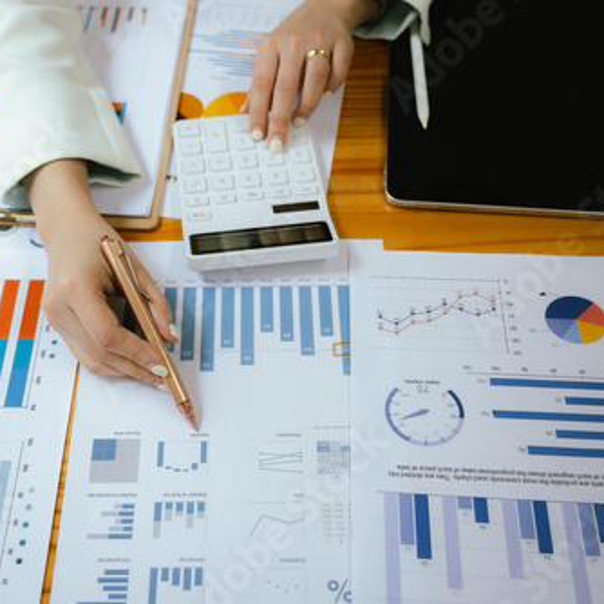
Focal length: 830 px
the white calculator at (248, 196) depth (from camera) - 54.0 centimetres.
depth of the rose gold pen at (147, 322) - 48.9 centimetres.
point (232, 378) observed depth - 50.1 centimetres.
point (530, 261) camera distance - 52.8 centimetres.
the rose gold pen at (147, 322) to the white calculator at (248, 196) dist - 11.3 centimetres.
